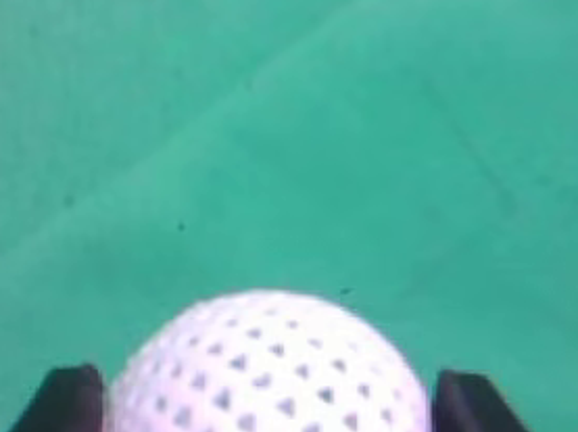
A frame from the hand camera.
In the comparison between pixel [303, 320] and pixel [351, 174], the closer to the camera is pixel [303, 320].
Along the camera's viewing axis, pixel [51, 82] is 168 millimeters out.
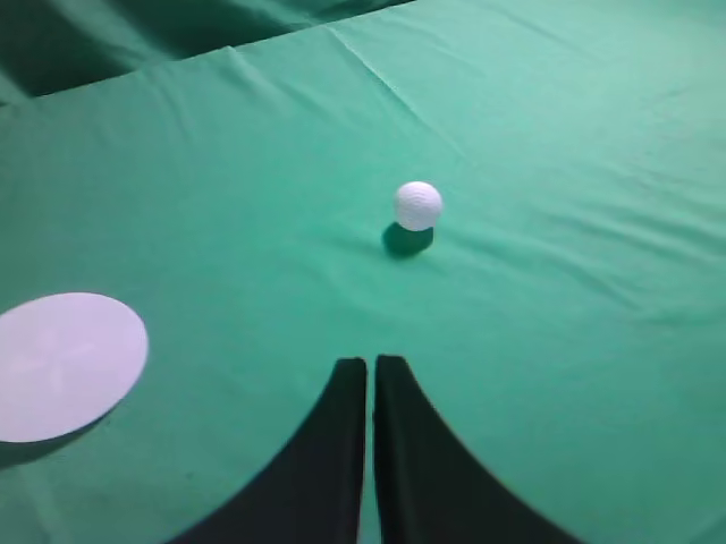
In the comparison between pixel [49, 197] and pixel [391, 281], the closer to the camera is pixel [391, 281].
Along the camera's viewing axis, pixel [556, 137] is 537 millimeters out.
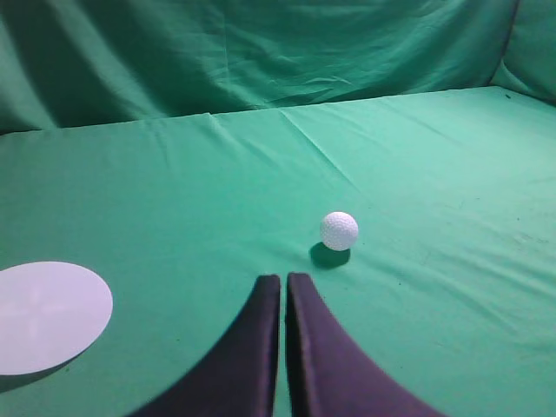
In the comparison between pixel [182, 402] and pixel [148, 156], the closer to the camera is pixel [182, 402].
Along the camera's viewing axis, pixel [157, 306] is 375 millimeters out.
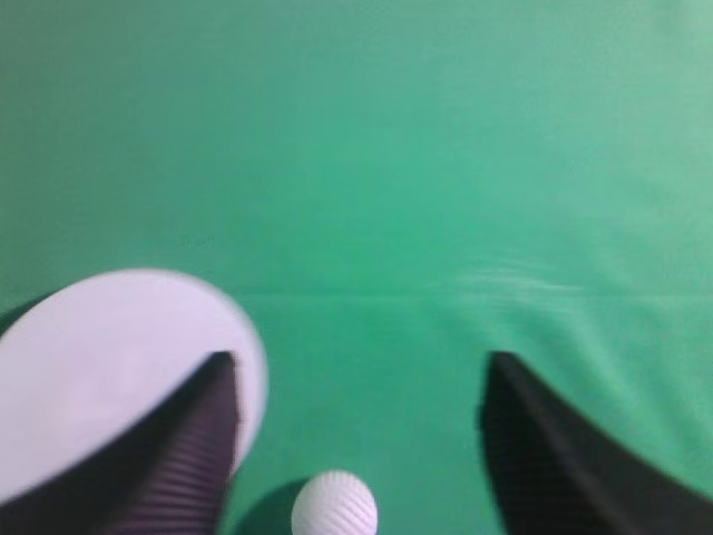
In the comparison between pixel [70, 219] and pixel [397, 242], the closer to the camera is pixel [70, 219].
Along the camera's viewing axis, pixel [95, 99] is 263 millimeters out.
